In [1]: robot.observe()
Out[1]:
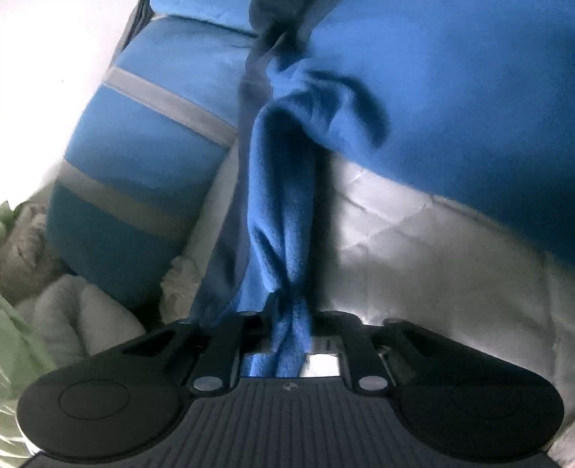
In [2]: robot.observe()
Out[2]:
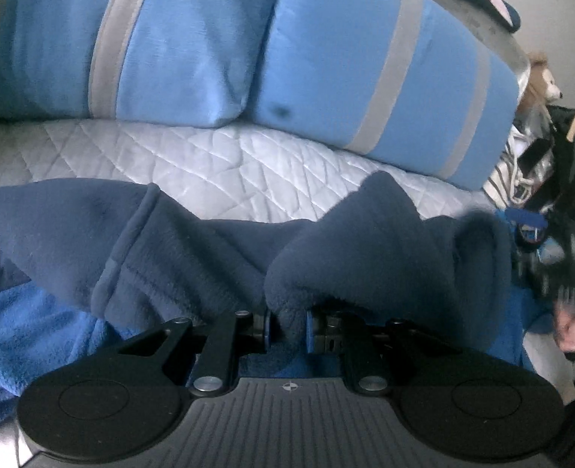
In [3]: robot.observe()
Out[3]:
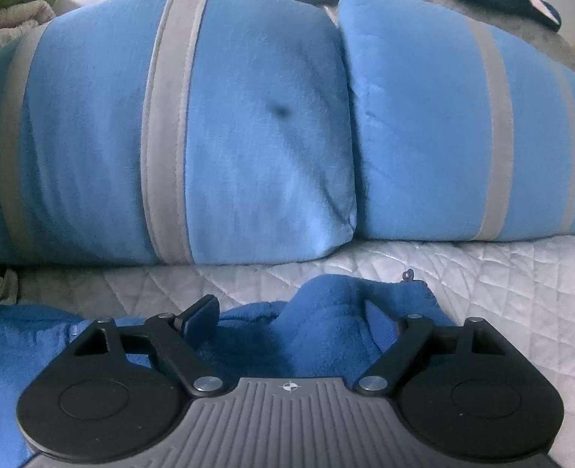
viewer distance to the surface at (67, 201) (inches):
8.4
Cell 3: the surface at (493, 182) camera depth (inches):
11.0
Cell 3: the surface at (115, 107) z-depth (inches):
8.0
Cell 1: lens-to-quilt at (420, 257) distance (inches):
4.8
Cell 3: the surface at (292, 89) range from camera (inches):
9.4
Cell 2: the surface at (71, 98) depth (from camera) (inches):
9.5
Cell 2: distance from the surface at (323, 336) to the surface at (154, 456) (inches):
2.9
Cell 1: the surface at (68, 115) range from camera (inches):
24.3
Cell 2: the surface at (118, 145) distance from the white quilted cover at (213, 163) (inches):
4.9
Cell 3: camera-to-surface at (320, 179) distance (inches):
10.2
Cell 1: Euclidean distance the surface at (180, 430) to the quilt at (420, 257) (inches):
4.7
